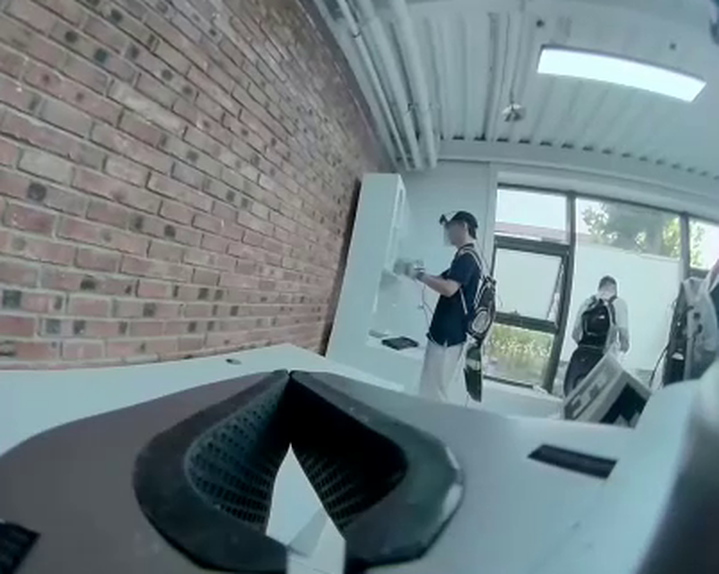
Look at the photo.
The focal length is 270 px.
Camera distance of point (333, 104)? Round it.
135 centimetres

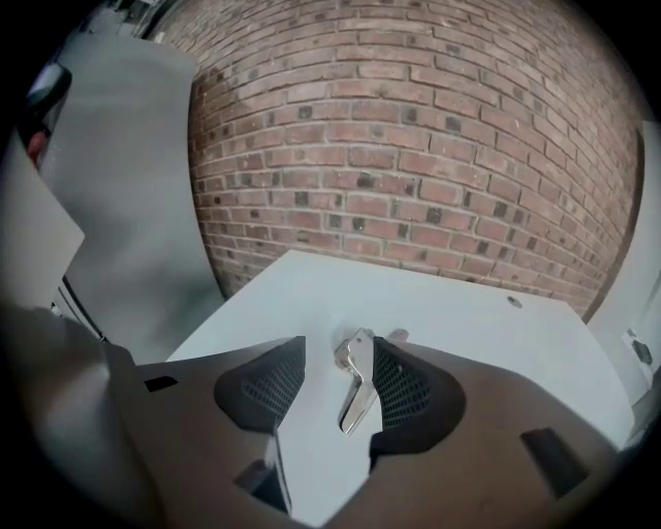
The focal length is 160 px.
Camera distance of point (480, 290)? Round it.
36 centimetres

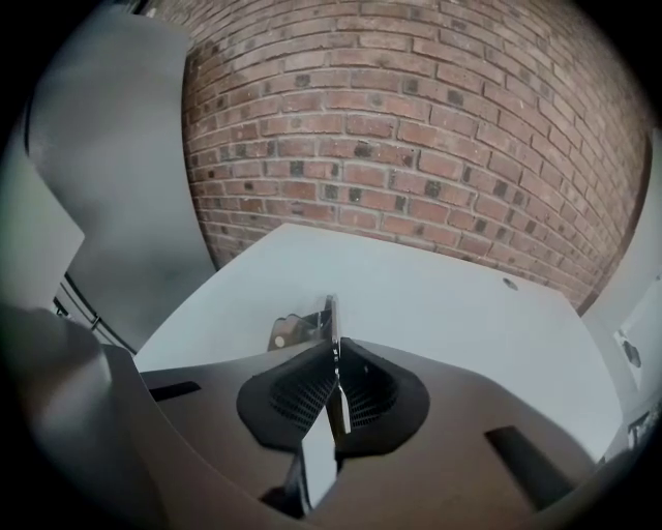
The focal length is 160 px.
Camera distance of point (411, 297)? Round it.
27 centimetres

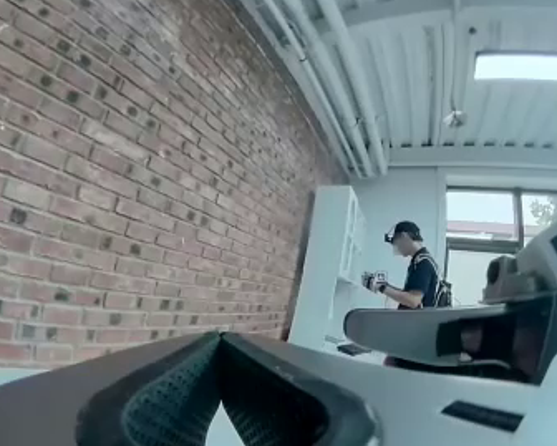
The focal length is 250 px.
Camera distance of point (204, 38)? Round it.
89 centimetres

